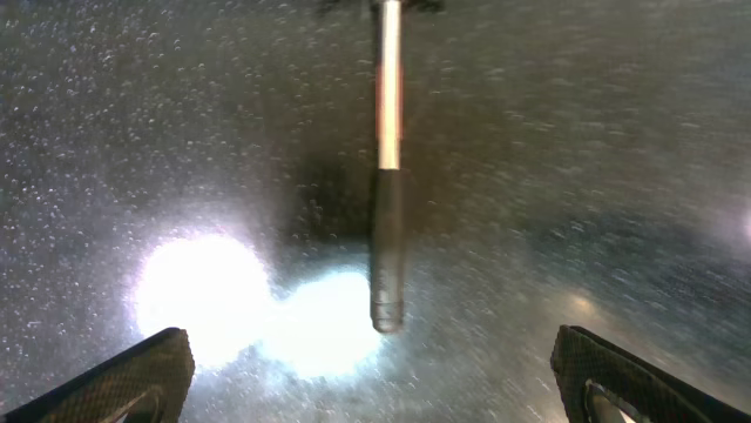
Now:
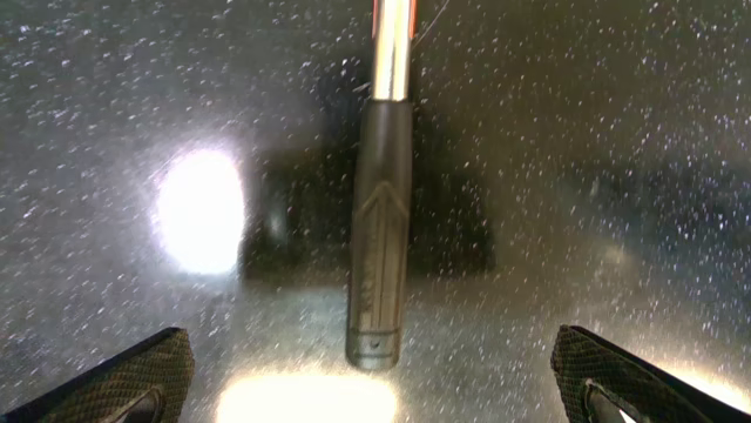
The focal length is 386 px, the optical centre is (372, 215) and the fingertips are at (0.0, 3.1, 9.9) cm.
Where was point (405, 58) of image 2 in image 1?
[399, 137]
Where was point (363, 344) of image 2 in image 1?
[381, 312]
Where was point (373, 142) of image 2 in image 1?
[386, 198]
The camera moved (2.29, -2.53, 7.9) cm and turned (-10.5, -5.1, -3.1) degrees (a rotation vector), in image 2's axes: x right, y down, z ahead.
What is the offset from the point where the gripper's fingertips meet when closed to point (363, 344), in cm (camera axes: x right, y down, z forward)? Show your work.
Match in image 1: (381, 312)
Lens distortion: small
Without the rotation = (381, 312) rotated by (10.5, 5.1, 3.1) degrees = (412, 241)
Disparity in y = 241 − 344 = -103 px
Pixels from centre = 241 − 215 = 26 px
Depth = (focal length × move down − pixels from centre × move ahead) ÷ disparity = (386 × (-2.53) − 26 × 7.9) ÷ (-103) = (-976.58 − 205.4) ÷ (-103) = -1181.98 ÷ (-103) = 11.5 cm
Right of the camera = (x − centre x) × depth ÷ focal length = (363 − 372) × 11.5 ÷ 386 = -0.3 cm
Down from the camera = (y − centre y) × depth ÷ focal length = (344 − 215) × 11.5 ÷ 386 = 3.8 cm
From the fingertips = (right, down, depth) − fingertips = (-0.3, 3.8, 11.5) − (0.0, 3.1, 9.9) = (-0.3, 0.7, 1.6) cm
Between the fingers? maybe
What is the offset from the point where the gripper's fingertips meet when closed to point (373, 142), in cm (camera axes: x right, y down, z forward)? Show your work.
Match in image 1: (386, 198)
Lens distortion: small
Without the rotation = (386, 198) rotated by (10.5, 5.1, 3.1) degrees = (424, 127)
Disparity in x = 424 − 373 = 51 px
Pixels from centre = 424 − 372 = 52 px
Depth = (focal length × move right − pixels from centre × move ahead) ÷ disparity = (386 × 2.29 − 52 × 7.9) ÷ 51 = (883.94 − 410.8) ÷ 51 = 473.14 ÷ 51 = 9.3 cm
Right of the camera = (x − centre x) × depth ÷ focal length = (373 − 372) × 9.3 ÷ 386 = 0.0 cm
Down from the camera = (y − centre y) × depth ÷ focal length = (142 − 215) × 9.3 ÷ 386 = -1.8 cm
From the fingertips = (right, down, depth) − fingertips = (0.0, -1.8, 9.3) − (0.0, 3.1, 9.9) = (0.0, -4.9, -0.6) cm
Between the fingers? no
